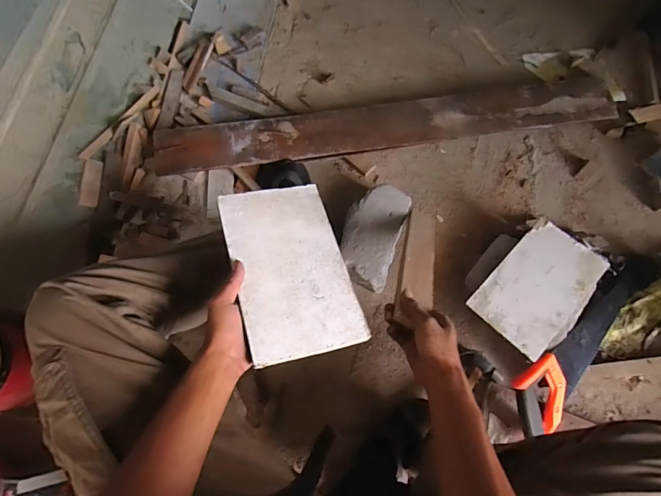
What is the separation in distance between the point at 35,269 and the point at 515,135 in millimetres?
1067

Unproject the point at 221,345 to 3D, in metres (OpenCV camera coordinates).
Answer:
(-0.124, 0.111, 0.428)

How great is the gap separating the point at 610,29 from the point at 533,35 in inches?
7.90

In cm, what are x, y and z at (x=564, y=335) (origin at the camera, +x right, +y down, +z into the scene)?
(42.7, 16.0, 68.9)

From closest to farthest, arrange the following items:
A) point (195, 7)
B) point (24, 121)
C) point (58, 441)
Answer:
point (58, 441) < point (24, 121) < point (195, 7)

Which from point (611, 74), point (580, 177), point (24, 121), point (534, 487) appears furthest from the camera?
point (611, 74)

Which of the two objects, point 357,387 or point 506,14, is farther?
point 506,14

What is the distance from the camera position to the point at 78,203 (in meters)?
0.780

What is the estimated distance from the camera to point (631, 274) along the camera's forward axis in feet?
2.524

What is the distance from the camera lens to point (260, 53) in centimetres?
99.2

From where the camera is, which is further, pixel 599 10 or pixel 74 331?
pixel 599 10

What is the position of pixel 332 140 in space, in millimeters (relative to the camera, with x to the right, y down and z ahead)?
(5, -240, 847)

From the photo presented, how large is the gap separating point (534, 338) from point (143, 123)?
95.4 cm

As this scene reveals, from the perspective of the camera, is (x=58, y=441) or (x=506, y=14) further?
(x=506, y=14)

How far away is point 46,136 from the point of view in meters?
0.759

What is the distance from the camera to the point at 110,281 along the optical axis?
0.472 m

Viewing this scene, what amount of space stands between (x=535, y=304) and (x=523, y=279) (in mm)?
49

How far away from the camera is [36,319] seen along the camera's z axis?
1.401 ft

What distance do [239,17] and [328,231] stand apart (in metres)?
0.825

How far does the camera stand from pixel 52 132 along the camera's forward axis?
76.7cm

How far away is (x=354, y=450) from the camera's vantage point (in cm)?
67.5

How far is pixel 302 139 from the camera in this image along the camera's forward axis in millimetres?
849

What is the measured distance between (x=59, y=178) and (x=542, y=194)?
1.034m
